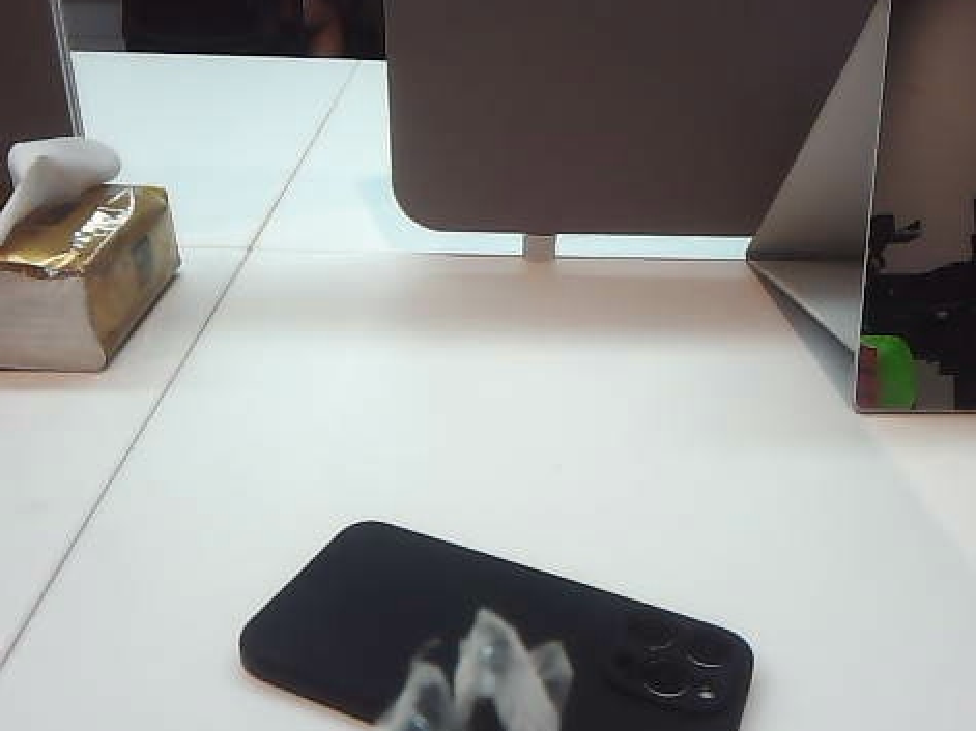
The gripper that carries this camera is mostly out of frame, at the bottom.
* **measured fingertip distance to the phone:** 247 mm
